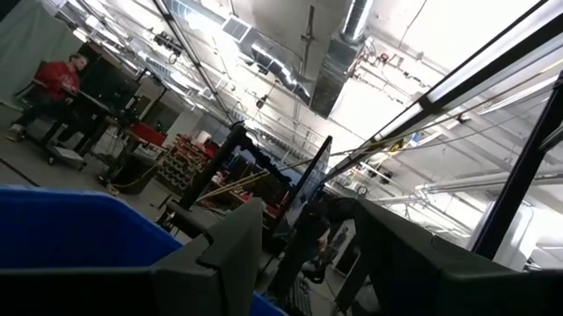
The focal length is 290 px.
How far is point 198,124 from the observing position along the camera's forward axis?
5.042 metres

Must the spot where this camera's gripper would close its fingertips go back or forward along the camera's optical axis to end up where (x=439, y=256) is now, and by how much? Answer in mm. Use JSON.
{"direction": "back", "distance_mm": 47}

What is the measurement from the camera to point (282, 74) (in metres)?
3.596

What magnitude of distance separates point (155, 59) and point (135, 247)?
5272mm

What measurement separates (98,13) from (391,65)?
4.877 meters

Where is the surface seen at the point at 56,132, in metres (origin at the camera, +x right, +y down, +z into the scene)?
(-2.732, -0.338, 3.383)

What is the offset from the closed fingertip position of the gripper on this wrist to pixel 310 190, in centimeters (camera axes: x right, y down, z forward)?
(9.7, 10.8, 107.0)

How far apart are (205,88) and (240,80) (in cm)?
70.4

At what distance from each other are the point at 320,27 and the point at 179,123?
306.6cm

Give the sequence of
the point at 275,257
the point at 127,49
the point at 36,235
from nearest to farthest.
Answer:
the point at 36,235 → the point at 275,257 → the point at 127,49

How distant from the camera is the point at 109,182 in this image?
345.6cm

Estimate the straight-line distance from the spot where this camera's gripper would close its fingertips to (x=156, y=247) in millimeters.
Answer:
445

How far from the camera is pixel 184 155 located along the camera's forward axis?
4.664m

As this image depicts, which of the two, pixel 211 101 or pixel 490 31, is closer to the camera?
pixel 490 31

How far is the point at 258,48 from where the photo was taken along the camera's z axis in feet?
11.312

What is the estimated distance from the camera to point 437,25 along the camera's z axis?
2192 mm

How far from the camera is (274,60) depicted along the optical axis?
3.493m

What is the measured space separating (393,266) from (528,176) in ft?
2.359

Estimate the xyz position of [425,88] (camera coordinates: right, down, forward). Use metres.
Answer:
(1.366, -0.698, 2.737)

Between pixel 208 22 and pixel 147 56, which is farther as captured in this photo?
pixel 147 56

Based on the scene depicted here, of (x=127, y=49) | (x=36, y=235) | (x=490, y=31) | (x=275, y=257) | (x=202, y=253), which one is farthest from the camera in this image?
(x=127, y=49)

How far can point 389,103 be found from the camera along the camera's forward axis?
319.0 centimetres

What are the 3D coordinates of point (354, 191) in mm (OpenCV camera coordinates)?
(1230, 549, 4946)

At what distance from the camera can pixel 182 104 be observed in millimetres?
4990

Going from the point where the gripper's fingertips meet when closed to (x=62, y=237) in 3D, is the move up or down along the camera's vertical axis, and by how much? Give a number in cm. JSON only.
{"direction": "down", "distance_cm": 9.4}

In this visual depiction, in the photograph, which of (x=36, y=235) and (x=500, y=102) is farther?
(x=500, y=102)

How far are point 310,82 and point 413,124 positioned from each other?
1875 millimetres
